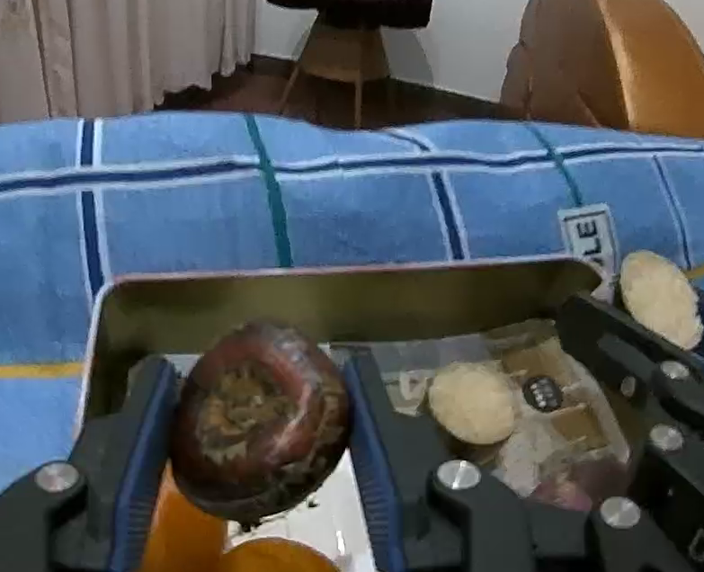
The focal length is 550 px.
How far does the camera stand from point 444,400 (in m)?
0.178

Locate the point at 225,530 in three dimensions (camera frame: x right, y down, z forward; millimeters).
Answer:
(-34, 71, 145)

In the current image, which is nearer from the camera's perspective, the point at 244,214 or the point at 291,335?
the point at 291,335

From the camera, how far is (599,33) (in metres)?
1.074

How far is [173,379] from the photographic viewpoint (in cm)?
11.3

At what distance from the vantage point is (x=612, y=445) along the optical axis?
8.05 inches

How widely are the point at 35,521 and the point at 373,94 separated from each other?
2079 millimetres

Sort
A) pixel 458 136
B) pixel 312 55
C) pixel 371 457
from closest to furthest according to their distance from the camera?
pixel 371 457 < pixel 458 136 < pixel 312 55

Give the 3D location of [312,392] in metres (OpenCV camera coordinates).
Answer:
(-0.007, 0.020, 0.104)

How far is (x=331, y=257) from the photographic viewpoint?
228mm

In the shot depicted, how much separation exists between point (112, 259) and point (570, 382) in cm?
20.1

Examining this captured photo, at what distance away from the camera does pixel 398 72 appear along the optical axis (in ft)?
7.680

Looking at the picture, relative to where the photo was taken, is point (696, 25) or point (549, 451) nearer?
point (549, 451)

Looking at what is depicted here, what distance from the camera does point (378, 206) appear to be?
23.4 cm

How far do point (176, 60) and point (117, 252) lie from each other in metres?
1.855

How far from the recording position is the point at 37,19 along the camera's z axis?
104.7 centimetres

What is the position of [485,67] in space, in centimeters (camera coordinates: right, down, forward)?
(63.0, -95.3, 228.5)

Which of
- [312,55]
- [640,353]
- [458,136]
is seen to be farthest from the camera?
[312,55]

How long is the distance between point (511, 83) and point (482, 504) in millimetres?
2120

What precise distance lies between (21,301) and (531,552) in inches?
8.08

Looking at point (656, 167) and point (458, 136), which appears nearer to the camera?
point (458, 136)

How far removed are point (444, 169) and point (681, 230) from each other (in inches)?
6.36

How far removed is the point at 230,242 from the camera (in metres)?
0.218
